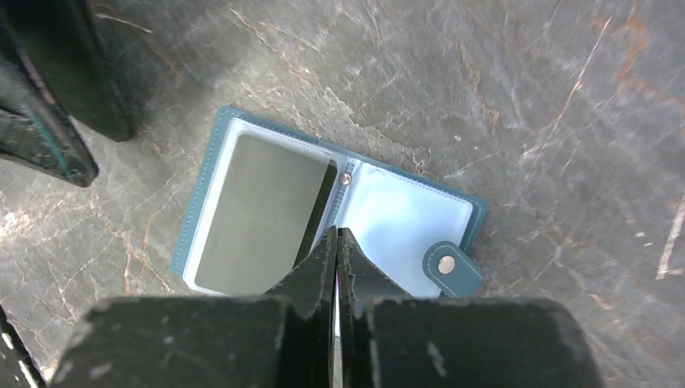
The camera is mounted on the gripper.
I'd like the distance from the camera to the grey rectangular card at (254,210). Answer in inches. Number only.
7.2

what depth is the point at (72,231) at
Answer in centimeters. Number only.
21.3

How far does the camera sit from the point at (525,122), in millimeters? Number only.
189

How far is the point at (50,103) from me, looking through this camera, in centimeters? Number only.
14.0

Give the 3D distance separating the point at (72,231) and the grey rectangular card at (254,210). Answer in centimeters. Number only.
12.5

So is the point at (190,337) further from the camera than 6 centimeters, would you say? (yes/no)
No.

